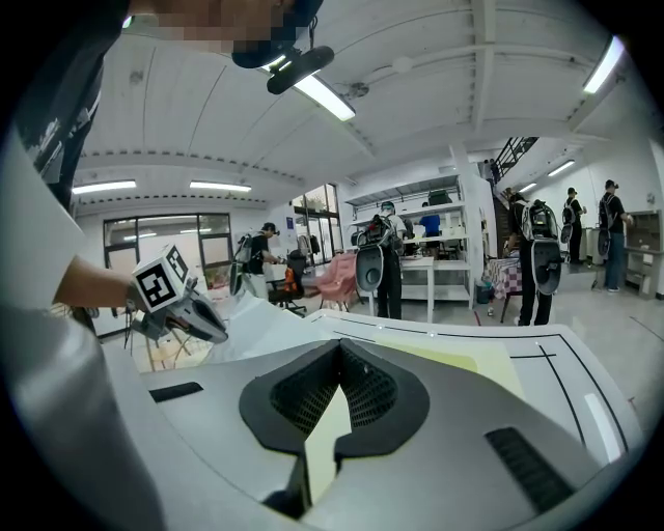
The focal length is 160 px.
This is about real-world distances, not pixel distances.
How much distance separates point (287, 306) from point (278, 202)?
330.7 centimetres

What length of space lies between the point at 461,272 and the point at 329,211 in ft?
13.811

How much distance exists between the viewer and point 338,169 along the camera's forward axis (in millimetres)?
3045

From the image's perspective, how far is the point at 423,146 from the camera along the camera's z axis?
206.1 cm

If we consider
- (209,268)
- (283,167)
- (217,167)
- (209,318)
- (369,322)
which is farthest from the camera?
(209,268)

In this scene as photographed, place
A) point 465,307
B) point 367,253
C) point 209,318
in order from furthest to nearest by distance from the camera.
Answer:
point 465,307
point 367,253
point 209,318

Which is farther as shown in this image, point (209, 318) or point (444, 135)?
point (444, 135)

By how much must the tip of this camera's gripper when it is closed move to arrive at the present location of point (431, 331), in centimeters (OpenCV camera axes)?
(24.8, 12.0, 25.2)

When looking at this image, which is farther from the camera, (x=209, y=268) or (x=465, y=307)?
(x=209, y=268)

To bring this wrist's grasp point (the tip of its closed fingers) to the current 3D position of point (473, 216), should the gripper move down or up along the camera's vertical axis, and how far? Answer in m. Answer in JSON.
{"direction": "up", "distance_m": 0.740}

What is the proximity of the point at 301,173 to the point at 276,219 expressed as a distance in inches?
84.14

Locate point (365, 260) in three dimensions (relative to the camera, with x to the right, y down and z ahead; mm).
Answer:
(262, -42, 1503)

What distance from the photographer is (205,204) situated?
3.358 metres

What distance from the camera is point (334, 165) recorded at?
3056 mm

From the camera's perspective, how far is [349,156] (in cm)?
275.7

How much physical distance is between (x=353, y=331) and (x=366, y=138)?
2982mm

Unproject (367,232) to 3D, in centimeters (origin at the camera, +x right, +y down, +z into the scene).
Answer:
(29.3, -32.7, 154.8)

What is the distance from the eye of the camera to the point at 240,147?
1.907 m

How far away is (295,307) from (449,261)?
8.475 feet

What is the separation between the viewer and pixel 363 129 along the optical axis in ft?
6.486

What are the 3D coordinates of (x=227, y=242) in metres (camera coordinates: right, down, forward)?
(-3.315, -0.689, 4.096)

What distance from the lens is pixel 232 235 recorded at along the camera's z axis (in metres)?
4.083

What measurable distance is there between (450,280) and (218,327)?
310.1 centimetres

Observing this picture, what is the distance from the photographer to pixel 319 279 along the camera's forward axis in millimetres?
2584

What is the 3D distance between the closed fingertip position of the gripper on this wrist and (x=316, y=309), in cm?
259.5

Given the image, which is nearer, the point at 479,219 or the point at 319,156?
the point at 479,219

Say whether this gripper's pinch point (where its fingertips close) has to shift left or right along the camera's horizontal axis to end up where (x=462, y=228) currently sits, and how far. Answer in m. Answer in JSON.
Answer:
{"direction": "right", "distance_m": 1.615}
